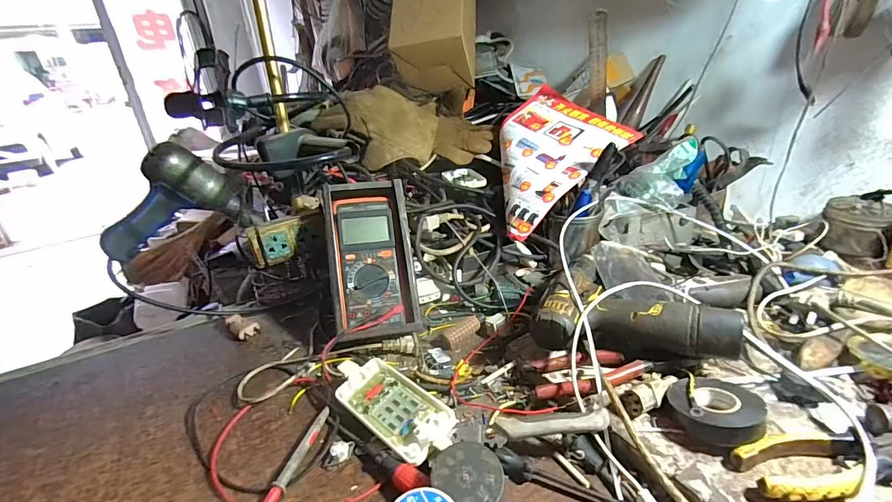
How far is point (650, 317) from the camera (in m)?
0.454
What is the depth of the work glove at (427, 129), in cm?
77.4
